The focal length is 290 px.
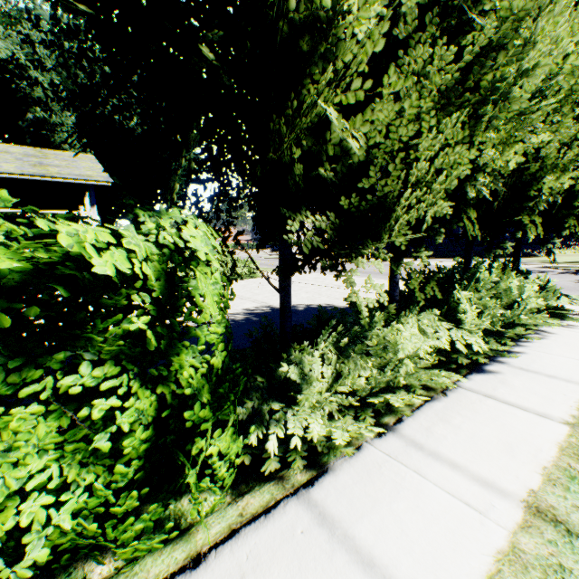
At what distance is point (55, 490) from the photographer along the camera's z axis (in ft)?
5.56

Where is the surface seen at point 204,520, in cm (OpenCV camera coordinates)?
(-58, 157, 197)

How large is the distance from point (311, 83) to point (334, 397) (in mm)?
2873

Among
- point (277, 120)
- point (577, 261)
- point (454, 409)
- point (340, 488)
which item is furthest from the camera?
point (577, 261)

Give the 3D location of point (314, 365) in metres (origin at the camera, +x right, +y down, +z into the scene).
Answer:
(0.25, 0.77, 2.92)

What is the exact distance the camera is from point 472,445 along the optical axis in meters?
2.75

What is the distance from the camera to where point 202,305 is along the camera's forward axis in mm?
1851

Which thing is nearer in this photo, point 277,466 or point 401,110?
point 277,466

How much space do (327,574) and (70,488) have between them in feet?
5.13

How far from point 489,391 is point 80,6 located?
5.05 meters

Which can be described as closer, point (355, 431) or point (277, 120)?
point (277, 120)

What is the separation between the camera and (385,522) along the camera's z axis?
79.8 inches

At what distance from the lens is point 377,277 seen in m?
15.8

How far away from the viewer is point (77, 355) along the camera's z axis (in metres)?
1.53

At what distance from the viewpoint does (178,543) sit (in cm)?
192

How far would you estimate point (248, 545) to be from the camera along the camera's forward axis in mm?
1905

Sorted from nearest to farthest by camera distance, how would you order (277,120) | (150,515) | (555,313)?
(150,515) → (277,120) → (555,313)

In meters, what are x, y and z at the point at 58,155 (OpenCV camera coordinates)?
(-10.62, -6.17, 13.30)

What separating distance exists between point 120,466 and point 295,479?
143cm

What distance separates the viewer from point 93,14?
152cm

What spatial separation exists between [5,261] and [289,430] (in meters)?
2.20

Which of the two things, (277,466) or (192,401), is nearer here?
(192,401)

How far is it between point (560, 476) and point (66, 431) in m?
3.62
